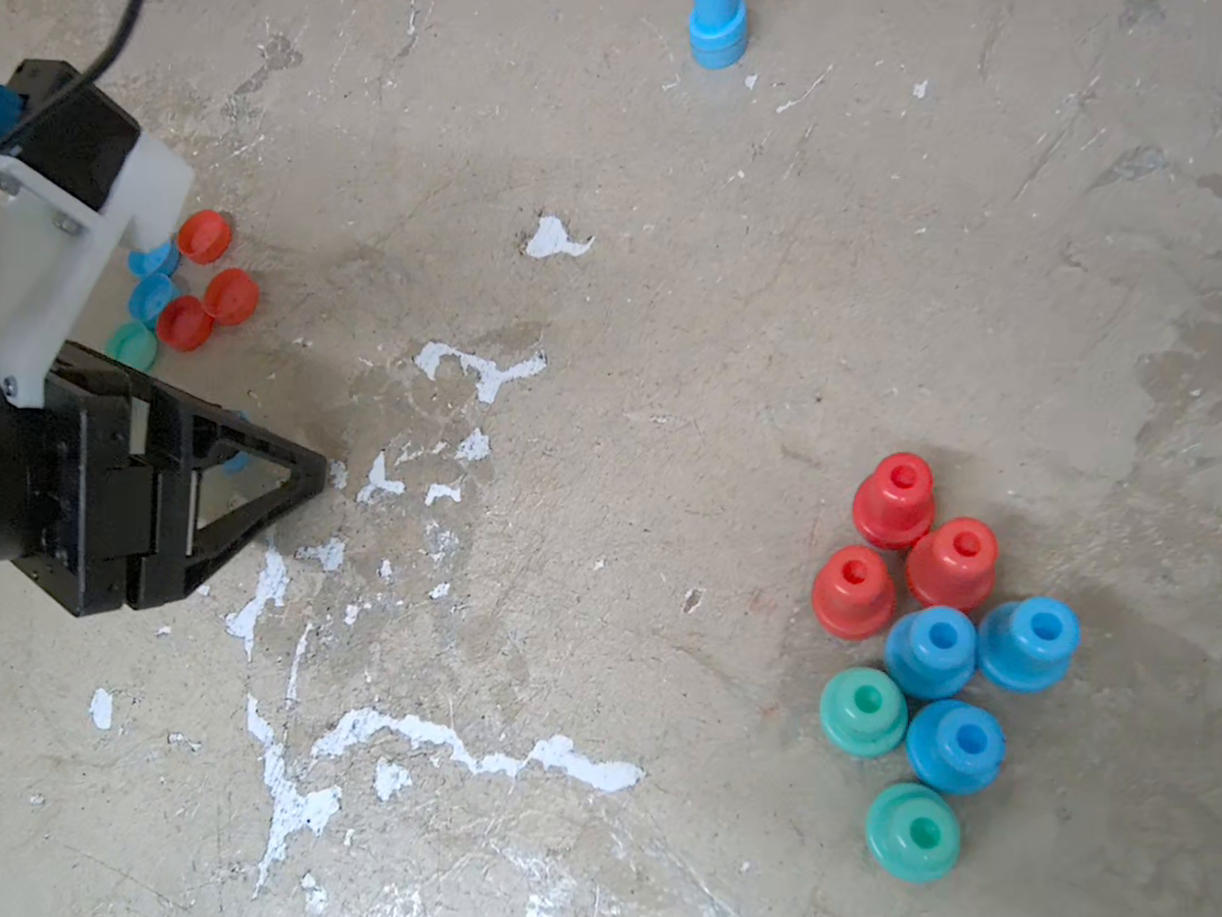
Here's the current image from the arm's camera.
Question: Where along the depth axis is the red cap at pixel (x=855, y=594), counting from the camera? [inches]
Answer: approx. 9.0 in

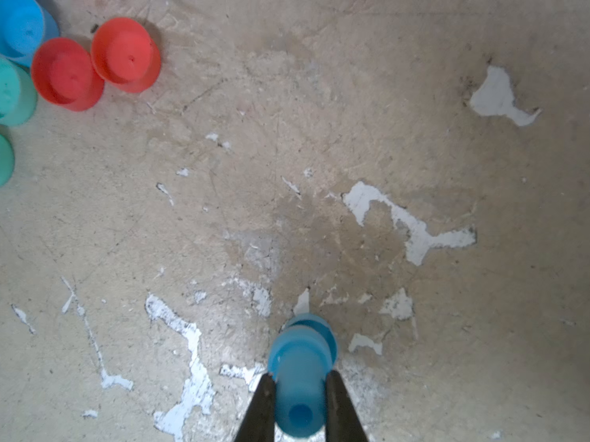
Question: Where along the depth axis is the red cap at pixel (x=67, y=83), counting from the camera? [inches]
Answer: approx. 4.7 in

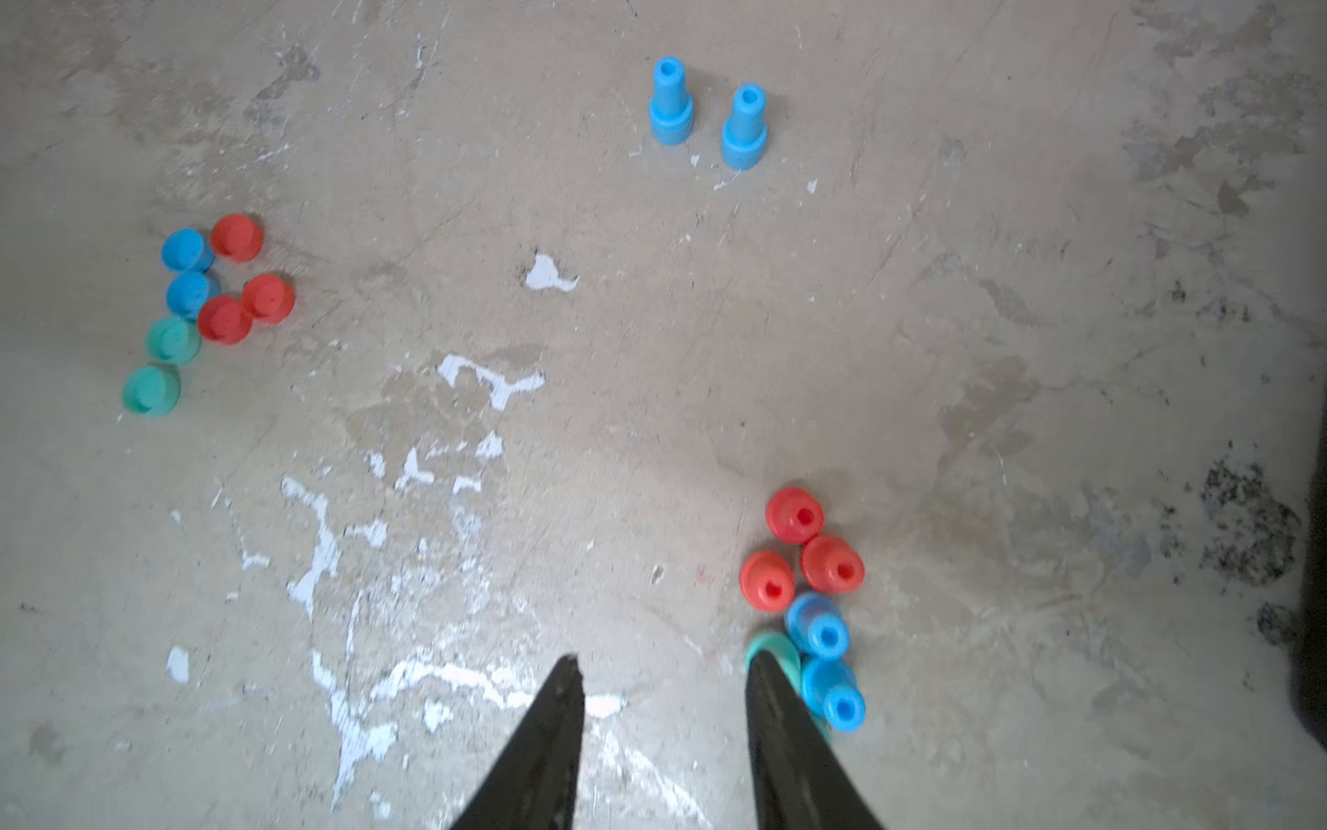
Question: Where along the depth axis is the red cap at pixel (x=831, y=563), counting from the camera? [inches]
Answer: approx. 8.1 in

